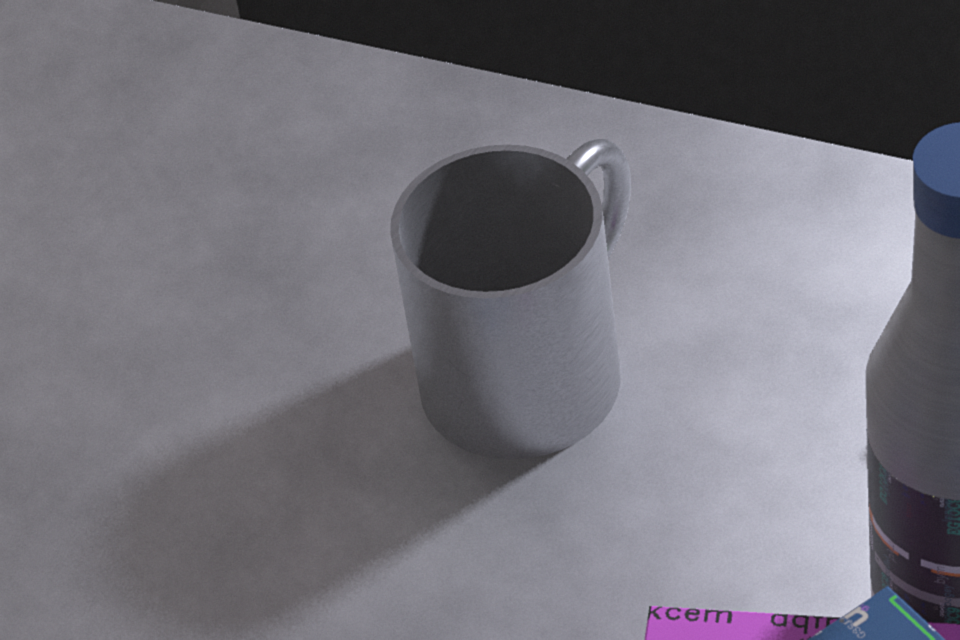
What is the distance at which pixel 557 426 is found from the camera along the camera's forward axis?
3.726ft

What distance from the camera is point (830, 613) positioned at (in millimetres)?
1084

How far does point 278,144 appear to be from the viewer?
1.268 meters

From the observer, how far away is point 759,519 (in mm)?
1114

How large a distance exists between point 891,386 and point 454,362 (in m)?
0.208

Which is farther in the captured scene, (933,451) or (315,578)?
(315,578)

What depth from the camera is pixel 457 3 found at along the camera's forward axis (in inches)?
68.03

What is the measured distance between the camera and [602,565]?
110.8 centimetres

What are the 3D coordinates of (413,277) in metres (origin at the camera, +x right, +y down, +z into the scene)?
(-0.023, -0.015, 1.094)

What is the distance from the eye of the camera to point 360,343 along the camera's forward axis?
1191mm

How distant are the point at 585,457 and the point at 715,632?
0.475ft

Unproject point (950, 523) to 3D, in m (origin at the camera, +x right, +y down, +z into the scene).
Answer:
(0.144, 0.062, 0.974)

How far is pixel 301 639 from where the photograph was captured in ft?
3.609

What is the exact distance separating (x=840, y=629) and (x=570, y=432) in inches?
10.66

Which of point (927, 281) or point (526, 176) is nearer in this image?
point (927, 281)

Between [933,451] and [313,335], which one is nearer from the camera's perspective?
[933,451]

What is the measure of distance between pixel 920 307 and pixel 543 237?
9.86 inches
